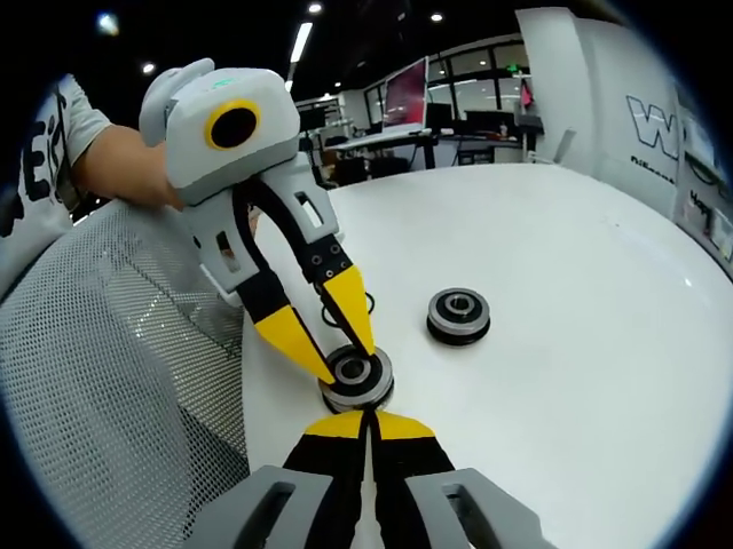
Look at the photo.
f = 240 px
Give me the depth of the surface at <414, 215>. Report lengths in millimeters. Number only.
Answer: 337
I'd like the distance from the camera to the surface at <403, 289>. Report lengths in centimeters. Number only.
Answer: 20.4
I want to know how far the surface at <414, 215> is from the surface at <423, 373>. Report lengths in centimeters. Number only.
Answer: 25.8
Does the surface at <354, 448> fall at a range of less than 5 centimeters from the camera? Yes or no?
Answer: No.
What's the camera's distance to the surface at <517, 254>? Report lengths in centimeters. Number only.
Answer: 22.3
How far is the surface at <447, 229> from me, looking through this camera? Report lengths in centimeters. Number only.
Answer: 28.8
